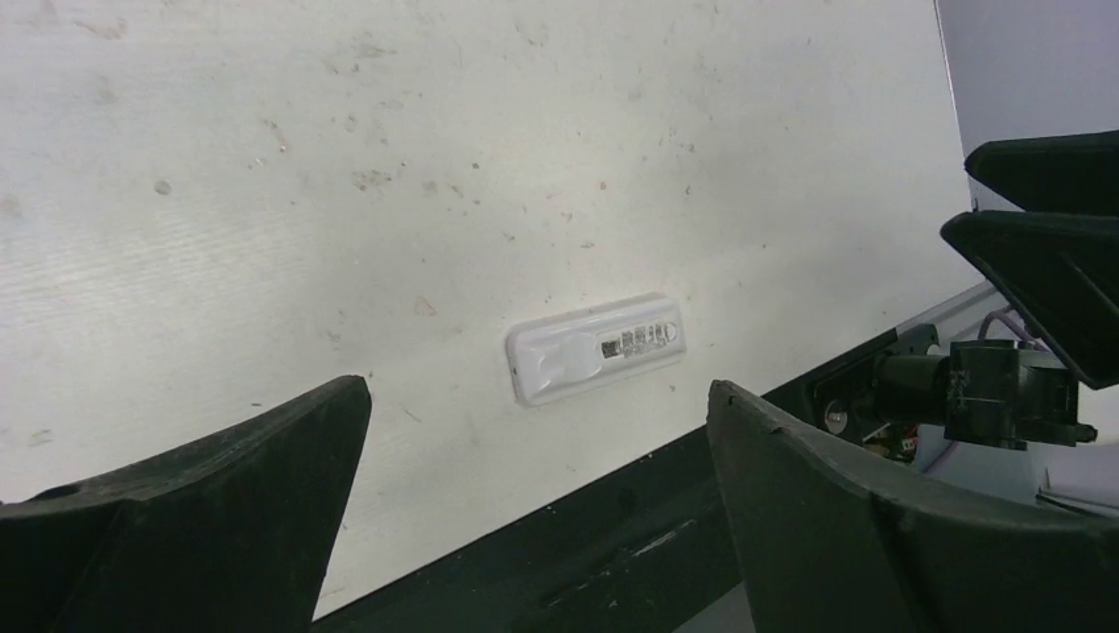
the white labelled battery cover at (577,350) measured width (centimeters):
5.1
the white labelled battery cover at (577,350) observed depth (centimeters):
36.4
